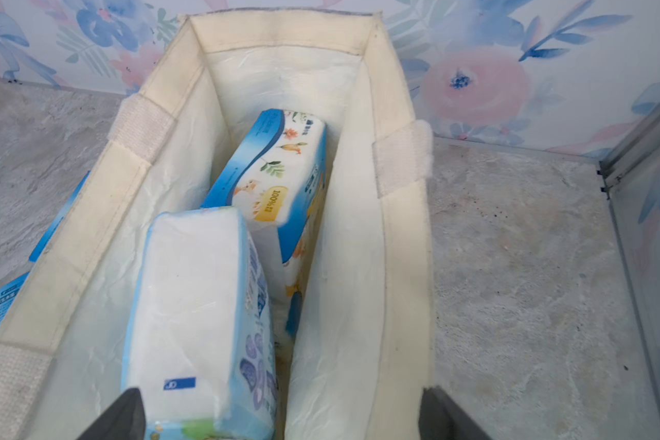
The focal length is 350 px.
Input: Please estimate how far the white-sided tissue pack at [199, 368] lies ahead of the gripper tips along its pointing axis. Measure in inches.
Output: Approximately 1.8 in
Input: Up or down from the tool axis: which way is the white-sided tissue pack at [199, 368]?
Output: Down
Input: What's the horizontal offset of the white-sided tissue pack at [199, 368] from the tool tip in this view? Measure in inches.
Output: 1.6 in left
